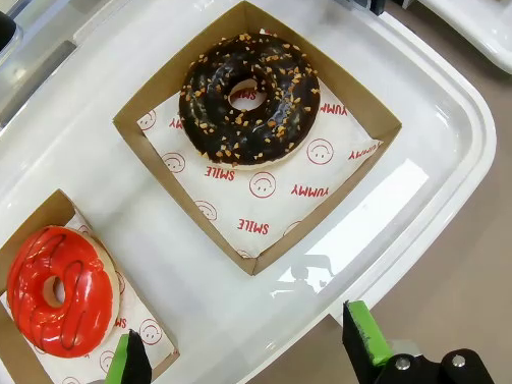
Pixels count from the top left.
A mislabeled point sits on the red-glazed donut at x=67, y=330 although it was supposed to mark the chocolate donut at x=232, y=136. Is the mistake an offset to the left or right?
left
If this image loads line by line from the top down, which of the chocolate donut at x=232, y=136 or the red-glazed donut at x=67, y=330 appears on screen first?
the chocolate donut
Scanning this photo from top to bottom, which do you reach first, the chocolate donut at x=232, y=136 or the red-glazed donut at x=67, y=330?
the chocolate donut
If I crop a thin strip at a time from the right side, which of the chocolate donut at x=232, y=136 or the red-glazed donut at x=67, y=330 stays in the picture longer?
the red-glazed donut
